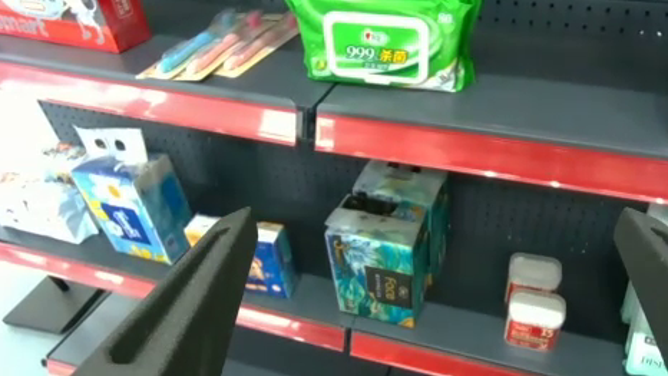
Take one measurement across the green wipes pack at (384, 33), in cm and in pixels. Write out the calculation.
Physical size ~ 18.6 cm
Opposite edges: (300, 31), (469, 37)
Size in the image = sqrt((469 - 300)**2 + (37 - 31)**2) = 169 px
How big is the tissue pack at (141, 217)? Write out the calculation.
Physical size ~ 18.6 cm
Opposite edges: (118, 161), (160, 262)
Size in the image = sqrt((160 - 118)**2 + (262 - 161)**2) = 109 px
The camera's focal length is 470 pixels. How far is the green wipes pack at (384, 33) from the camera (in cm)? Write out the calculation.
Distance = focal length * physical size / size in the image = 470 * 18.6 / 169 = 51.7 cm
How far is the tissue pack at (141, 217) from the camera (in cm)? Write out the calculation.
Distance = focal length * physical size / size in the image = 470 * 18.6 / 109 = 80.2 cm
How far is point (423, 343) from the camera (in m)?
0.749
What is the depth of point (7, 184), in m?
0.872
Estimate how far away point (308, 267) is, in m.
0.870
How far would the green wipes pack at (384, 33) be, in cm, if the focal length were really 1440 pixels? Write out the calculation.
Distance = focal length * physical size / size in the image = 1440 * 18.6 / 169 = 158.5 cm
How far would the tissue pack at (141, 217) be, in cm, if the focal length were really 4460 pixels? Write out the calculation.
Distance = focal length * physical size / size in the image = 4460 * 18.6 / 109 = 761.1 cm
